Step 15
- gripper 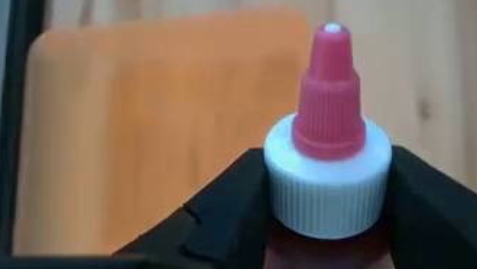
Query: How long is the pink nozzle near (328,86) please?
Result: 2.7 centimeters.
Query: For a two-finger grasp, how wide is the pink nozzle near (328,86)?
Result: 1.2 centimeters.
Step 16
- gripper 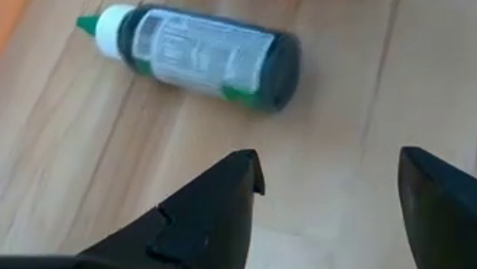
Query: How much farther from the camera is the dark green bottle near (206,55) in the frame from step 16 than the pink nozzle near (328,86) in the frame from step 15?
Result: 10.3 centimeters.
